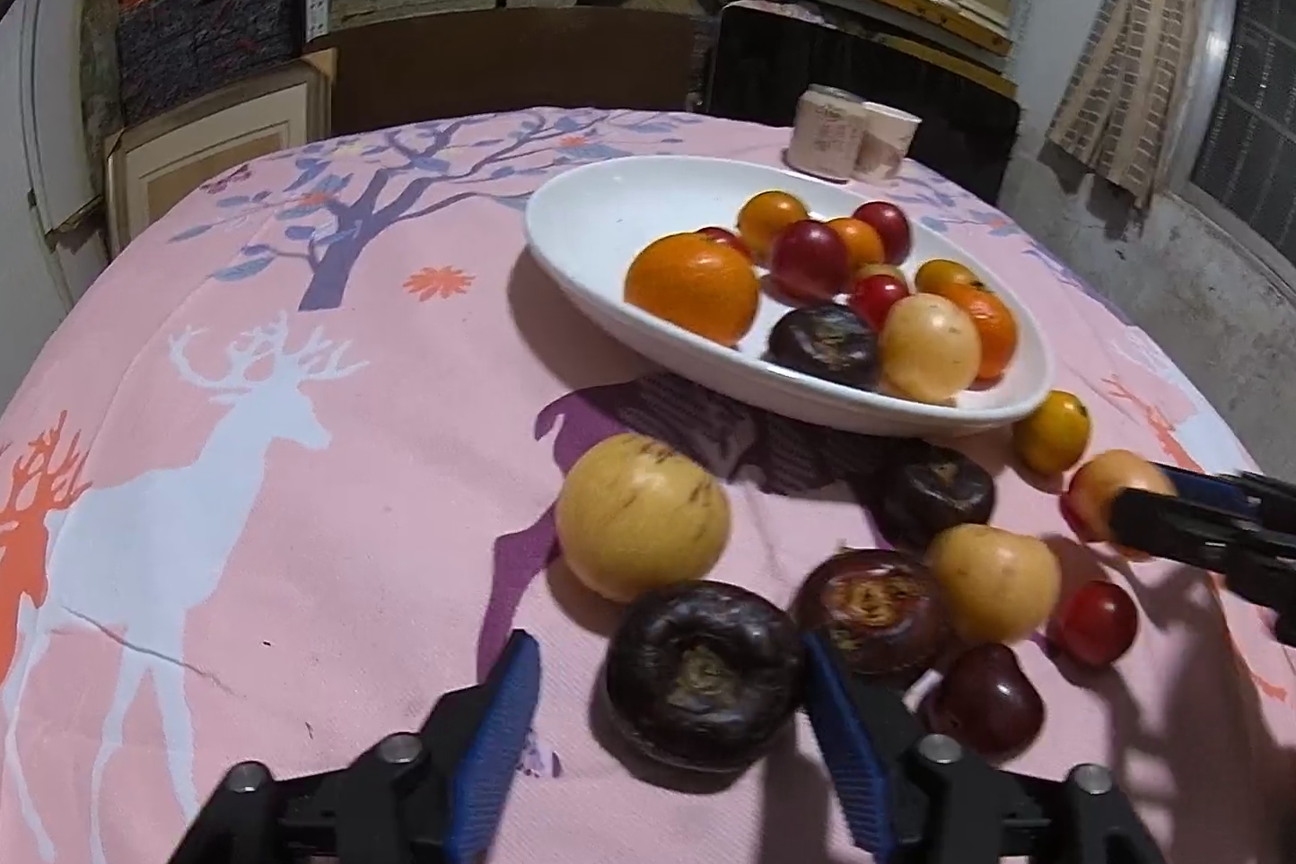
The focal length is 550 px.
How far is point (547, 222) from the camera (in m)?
0.211
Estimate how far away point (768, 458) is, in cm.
18.0
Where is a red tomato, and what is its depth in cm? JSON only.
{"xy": [1095, 625], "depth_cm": 13.0}
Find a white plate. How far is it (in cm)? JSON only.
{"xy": [586, 224], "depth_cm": 24.6}
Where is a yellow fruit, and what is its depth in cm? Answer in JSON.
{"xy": [641, 516], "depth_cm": 11.5}
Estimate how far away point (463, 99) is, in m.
0.921
